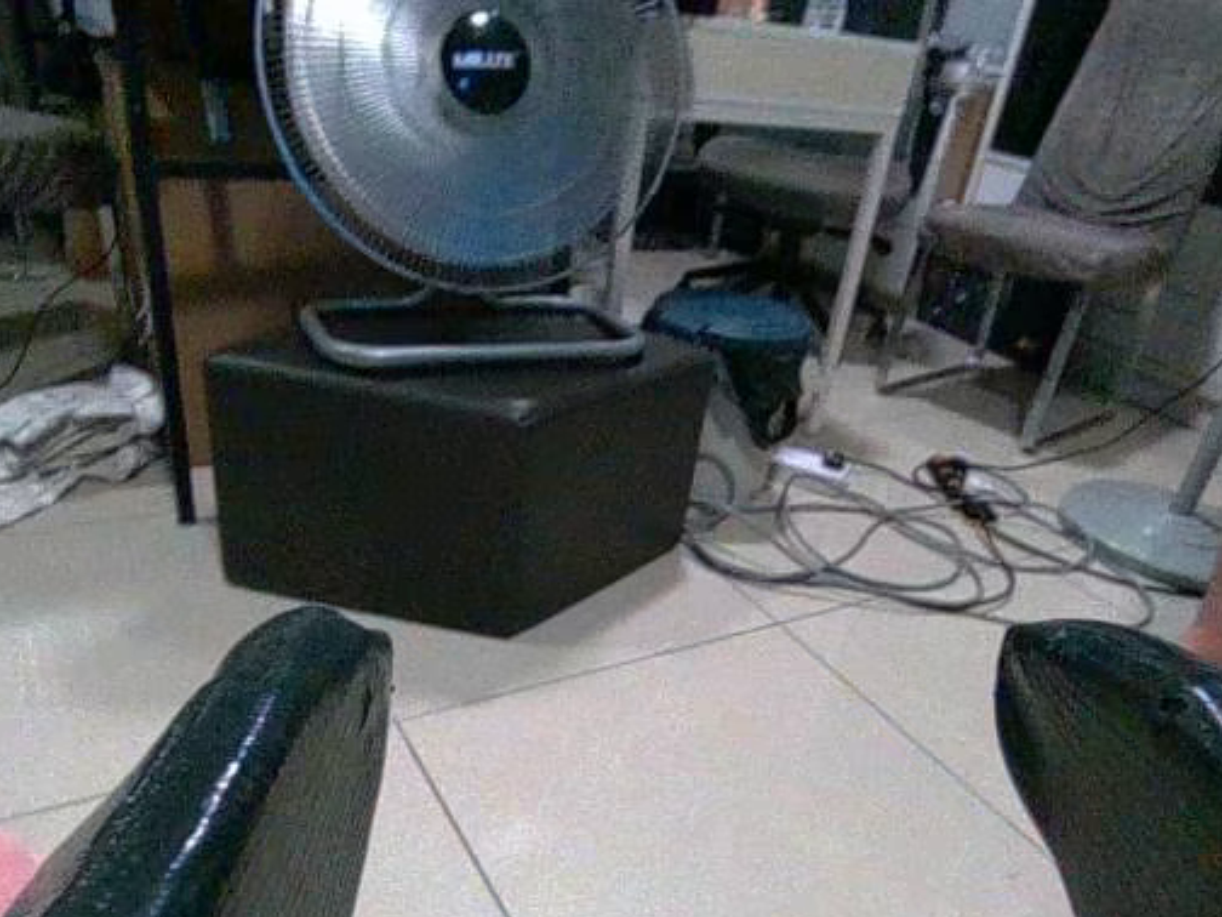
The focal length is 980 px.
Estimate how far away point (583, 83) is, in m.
0.988
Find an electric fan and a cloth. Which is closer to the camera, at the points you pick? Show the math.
Electric fan: at (478, 144), depth: about 98.5 cm
Cloth: at (52, 437), depth: about 124.3 cm
Depths: 98.5 < 124.3
Closer to the camera: electric fan
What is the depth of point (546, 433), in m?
1.004
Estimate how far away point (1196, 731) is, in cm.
7.2
